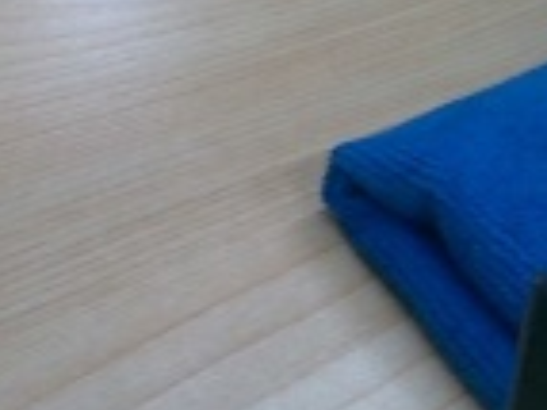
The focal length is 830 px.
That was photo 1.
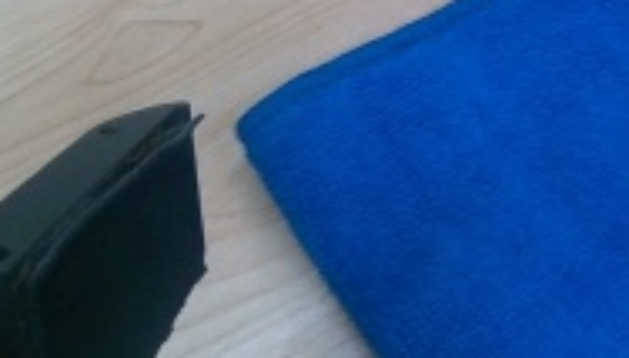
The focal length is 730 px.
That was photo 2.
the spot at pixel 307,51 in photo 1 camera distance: 0.229 m.
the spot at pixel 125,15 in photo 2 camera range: 0.201 m.
